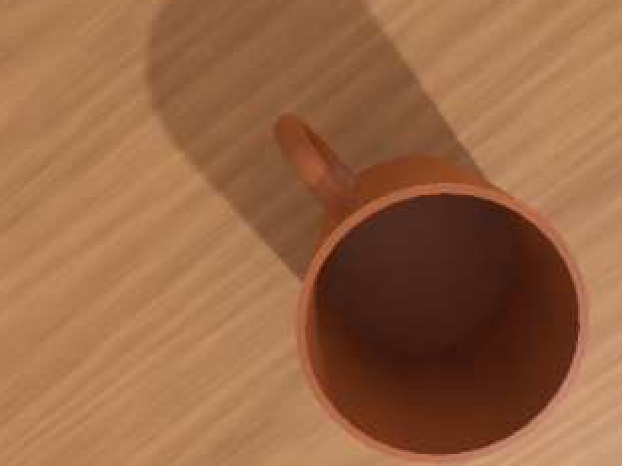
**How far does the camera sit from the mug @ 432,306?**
Maybe 323 mm.

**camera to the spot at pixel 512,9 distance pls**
The spot at pixel 512,9 sits about 303 mm away.

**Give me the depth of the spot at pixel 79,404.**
Its depth is about 345 mm.

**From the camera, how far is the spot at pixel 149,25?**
It's roughly 313 mm from the lens.

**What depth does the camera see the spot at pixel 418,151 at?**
The spot at pixel 418,151 sits about 315 mm away.

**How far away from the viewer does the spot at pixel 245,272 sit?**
Its depth is about 329 mm.

